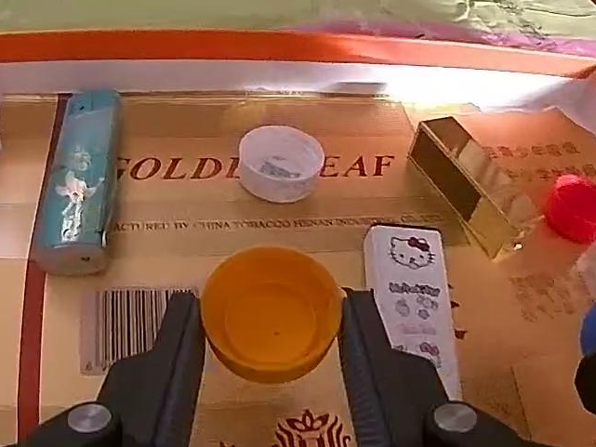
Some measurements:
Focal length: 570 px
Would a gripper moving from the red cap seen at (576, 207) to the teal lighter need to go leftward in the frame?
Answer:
yes
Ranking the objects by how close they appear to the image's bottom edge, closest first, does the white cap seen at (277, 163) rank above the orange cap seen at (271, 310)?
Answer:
no
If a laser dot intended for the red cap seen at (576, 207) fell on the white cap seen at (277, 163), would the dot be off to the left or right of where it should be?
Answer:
left
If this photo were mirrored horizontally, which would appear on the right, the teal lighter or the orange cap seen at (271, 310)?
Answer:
the teal lighter
